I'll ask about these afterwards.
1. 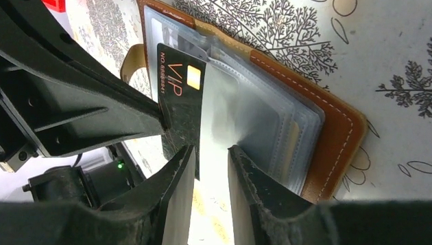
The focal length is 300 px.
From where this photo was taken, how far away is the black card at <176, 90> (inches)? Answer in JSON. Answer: {"value_in": 6.4}
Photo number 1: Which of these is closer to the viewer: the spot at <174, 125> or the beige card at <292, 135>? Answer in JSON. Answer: {"value": "beige card at <292, 135>"}
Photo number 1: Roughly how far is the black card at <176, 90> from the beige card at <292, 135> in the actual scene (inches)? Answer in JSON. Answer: {"value_in": 3.0}
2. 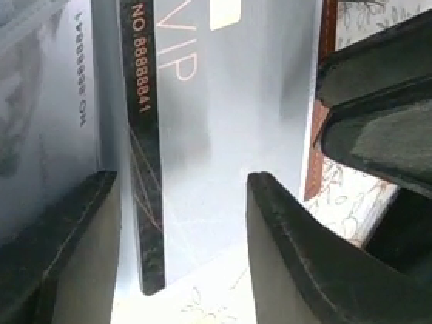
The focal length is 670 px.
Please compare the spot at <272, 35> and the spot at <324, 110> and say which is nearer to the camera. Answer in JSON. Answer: {"value": "spot at <272, 35>"}
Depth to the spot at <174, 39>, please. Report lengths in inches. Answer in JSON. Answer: {"value_in": 5.3}
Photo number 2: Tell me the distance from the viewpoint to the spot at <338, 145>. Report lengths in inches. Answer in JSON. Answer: {"value_in": 6.5}
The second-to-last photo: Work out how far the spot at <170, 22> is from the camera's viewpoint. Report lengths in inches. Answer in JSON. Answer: {"value_in": 6.4}
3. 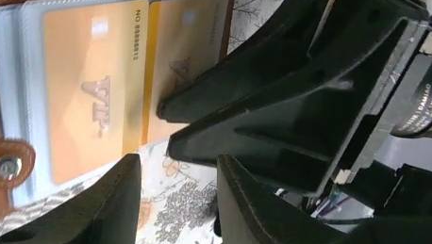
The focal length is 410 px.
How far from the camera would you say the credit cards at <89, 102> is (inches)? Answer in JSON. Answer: {"value_in": 7.4}
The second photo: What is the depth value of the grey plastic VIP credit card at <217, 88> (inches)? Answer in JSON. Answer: {"value_in": 6.0}
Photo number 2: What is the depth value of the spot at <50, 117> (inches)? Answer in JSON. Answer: {"value_in": 5.0}
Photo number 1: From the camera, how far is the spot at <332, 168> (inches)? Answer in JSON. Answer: {"value_in": 4.4}
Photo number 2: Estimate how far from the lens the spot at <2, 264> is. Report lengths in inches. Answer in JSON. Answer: {"value_in": 3.6}
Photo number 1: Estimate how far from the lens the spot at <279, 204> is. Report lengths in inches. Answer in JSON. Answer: {"value_in": 2.9}
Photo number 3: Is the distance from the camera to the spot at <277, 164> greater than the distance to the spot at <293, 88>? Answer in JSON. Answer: {"value": true}
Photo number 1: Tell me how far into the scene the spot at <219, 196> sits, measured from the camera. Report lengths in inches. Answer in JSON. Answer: {"value_in": 8.7}
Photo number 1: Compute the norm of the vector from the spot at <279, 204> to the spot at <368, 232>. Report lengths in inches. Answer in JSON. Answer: {"value_in": 1.7}
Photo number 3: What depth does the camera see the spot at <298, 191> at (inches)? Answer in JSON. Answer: {"value_in": 8.4}
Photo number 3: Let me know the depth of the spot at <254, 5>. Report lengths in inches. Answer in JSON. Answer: {"value_in": 10.9}
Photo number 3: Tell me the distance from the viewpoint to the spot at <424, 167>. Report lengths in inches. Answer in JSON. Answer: {"value_in": 21.1}
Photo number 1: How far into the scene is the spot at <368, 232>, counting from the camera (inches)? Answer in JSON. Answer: {"value_in": 1.2}
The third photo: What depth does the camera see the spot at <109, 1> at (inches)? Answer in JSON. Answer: {"value_in": 6.8}
